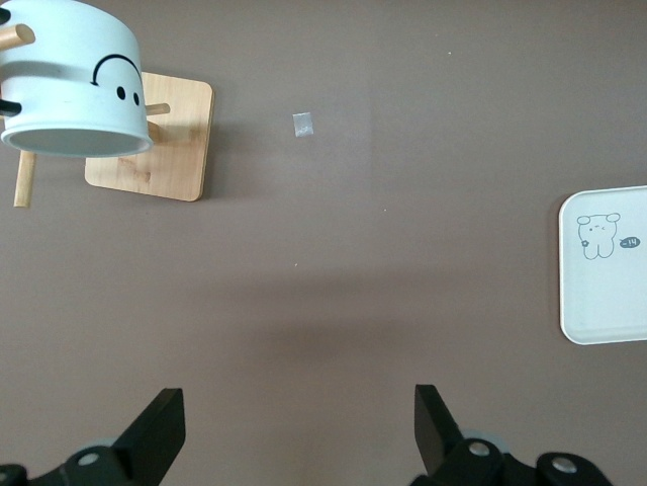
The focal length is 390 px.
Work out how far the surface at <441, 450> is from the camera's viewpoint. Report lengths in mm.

115 mm

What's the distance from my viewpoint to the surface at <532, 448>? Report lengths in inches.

23 in

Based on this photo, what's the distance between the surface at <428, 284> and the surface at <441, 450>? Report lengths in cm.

45 cm

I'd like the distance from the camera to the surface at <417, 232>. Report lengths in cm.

55 cm

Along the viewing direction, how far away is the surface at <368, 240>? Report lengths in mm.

549 mm

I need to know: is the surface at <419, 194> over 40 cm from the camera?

yes

